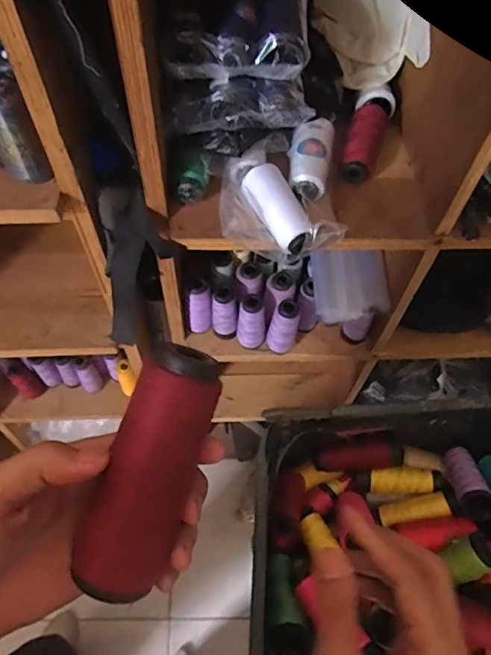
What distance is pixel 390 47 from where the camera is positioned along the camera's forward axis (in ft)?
2.08

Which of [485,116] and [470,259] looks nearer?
[485,116]

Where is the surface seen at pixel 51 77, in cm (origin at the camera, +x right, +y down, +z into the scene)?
(-17.8, -23.0, 44.8)

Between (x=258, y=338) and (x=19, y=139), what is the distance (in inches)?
17.90

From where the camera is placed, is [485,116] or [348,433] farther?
[348,433]

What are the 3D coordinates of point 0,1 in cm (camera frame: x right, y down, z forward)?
(-19.0, -25.3, 37.7)

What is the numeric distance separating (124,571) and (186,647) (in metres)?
1.12

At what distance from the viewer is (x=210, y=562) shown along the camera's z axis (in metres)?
1.22

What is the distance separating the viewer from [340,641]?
0.744 feet

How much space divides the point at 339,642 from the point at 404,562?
47 mm

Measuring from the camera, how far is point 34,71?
43.0cm

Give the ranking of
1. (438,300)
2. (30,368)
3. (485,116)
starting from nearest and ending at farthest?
(485,116) < (438,300) < (30,368)

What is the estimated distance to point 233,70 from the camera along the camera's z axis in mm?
498

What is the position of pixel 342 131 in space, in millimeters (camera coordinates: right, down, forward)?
(133, -268, 667)

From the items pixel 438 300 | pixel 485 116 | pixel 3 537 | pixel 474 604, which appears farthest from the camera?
pixel 438 300

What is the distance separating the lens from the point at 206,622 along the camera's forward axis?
1157mm

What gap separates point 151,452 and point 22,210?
1.381ft

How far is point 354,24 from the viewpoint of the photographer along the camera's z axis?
622mm

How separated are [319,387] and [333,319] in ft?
1.38

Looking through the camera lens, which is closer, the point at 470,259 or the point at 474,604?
the point at 474,604

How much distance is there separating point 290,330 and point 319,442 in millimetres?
195

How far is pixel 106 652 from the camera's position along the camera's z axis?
1.13 m

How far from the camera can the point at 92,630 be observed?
1.15m
